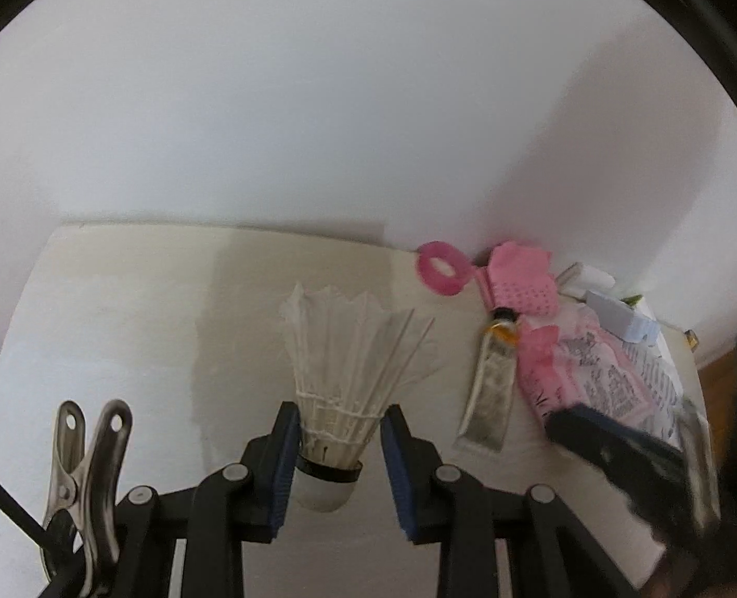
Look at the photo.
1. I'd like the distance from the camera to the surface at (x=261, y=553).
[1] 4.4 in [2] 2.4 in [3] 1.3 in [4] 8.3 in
[1]
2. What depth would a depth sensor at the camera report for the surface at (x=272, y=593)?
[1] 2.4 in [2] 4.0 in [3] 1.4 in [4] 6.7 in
[2]
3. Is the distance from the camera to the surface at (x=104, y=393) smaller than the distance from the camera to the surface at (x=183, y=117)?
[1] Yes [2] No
[1]
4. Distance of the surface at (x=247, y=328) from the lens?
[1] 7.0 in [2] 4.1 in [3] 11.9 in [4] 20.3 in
[1]
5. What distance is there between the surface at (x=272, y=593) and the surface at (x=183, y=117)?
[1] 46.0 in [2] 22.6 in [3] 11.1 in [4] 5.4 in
[3]
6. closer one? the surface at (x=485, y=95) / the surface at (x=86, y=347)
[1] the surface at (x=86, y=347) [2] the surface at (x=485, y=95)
[1]
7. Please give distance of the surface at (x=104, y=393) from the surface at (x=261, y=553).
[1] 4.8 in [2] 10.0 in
[1]
